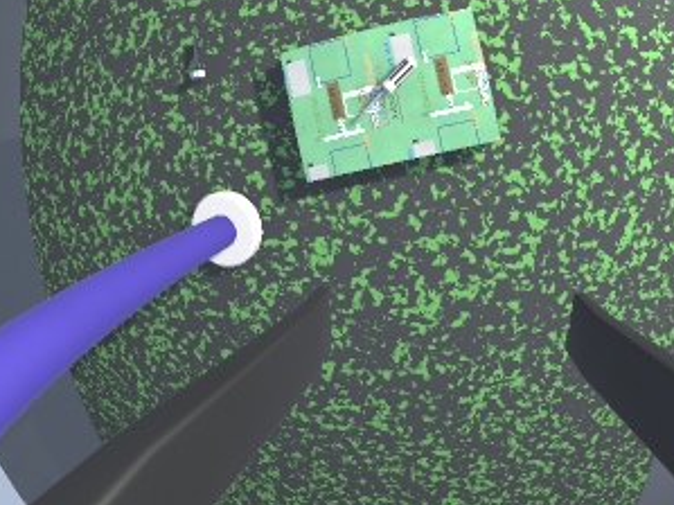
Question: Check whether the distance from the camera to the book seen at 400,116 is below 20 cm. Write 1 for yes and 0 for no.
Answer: 0

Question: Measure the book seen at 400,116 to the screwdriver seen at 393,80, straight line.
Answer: 3.8 cm

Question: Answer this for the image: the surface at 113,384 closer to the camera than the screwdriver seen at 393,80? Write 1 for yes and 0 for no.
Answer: 0

